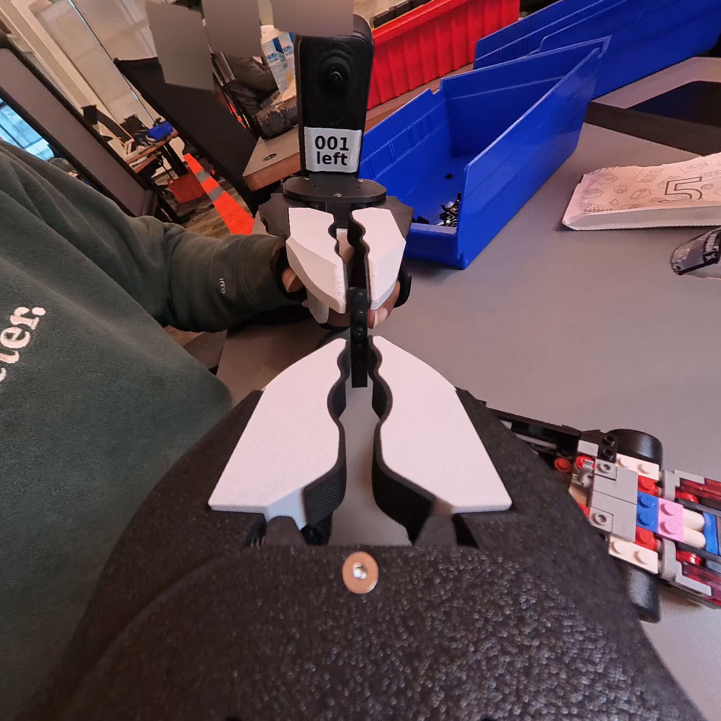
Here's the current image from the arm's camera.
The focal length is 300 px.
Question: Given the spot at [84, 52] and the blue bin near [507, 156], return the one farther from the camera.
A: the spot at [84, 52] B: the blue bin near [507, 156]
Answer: A

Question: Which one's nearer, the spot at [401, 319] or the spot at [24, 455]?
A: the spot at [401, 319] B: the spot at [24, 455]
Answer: B

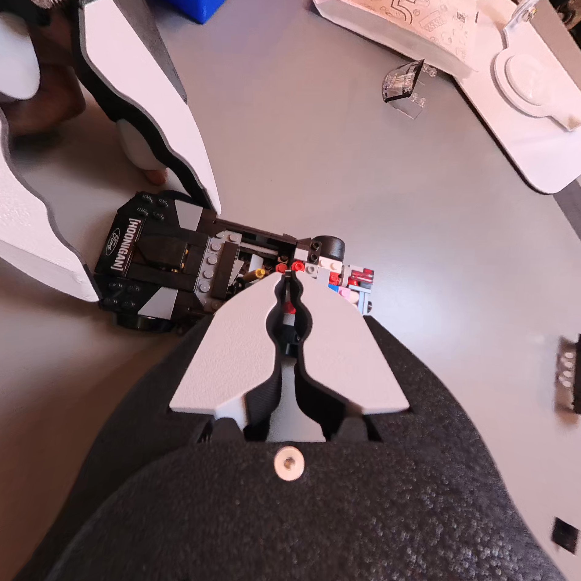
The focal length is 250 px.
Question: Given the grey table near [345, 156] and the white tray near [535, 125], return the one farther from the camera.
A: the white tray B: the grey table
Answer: A

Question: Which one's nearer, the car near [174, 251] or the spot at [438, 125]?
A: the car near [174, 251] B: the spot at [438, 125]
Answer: A

